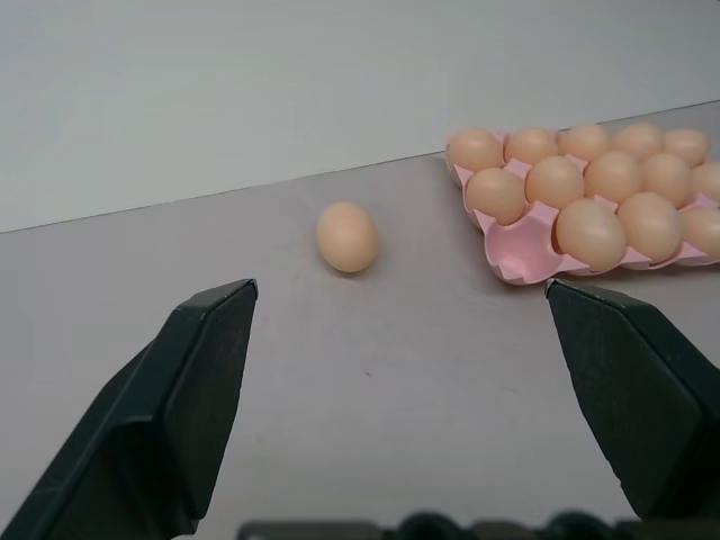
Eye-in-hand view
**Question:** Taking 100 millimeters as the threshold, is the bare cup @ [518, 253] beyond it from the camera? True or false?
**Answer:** True.

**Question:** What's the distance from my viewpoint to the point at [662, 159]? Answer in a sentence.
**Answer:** The depth at the point at [662, 159] is 328 millimeters.

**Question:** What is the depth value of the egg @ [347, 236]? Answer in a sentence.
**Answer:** Relative to the camera, the egg @ [347, 236] sits at a depth of 275 millimeters.

